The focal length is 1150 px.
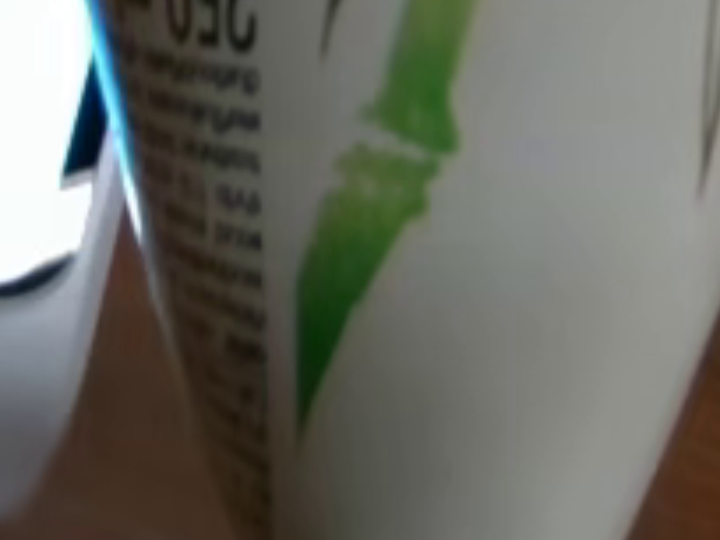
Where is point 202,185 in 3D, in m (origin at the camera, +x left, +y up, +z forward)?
(0.009, 0.005, 0.064)

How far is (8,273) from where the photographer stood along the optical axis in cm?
22.6

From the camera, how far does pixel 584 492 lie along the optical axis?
6.6 centimetres

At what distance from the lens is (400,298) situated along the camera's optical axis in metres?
0.061

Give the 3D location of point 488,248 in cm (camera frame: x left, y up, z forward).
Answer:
(-0.7, 0.1, 6.0)

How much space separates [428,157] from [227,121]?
0.037 ft

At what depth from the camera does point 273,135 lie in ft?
0.199

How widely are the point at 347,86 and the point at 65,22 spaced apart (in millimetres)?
197

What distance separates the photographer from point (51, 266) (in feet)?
0.753

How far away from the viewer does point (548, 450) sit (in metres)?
0.065

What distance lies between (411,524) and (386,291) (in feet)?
0.045

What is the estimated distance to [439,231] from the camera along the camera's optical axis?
0.060 meters

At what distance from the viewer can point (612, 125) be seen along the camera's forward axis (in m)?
0.059

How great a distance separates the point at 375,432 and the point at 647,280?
0.017 meters

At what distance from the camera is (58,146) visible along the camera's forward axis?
0.773 ft

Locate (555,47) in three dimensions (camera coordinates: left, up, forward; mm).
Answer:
(-10, 11, 57)
